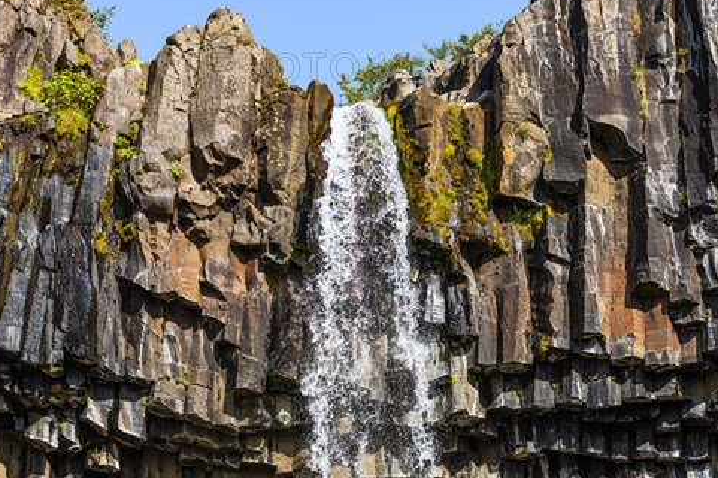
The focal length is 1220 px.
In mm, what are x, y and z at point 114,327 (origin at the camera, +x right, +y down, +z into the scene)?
(-4873, 1768, 24336)

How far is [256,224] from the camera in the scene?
2542cm

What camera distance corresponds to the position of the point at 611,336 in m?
24.2

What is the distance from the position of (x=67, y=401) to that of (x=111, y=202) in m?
4.11

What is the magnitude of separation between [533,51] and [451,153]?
112 inches

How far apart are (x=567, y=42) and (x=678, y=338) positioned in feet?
22.3

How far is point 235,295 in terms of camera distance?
25.1 metres

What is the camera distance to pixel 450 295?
2505 centimetres

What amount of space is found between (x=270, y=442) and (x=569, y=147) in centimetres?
873

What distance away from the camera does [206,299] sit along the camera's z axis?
2490cm

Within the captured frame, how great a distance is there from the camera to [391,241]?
2635 cm

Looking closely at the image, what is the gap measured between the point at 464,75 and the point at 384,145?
139 inches

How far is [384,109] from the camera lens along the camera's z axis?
89.9ft

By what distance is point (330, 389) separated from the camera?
2564 cm

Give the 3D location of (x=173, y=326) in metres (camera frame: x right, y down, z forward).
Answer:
(-3.77, 1.78, 24.93)

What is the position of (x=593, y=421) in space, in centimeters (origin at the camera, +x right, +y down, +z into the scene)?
(474, 370, 2476)

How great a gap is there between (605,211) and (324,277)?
6099 millimetres

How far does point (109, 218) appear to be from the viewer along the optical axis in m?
24.9
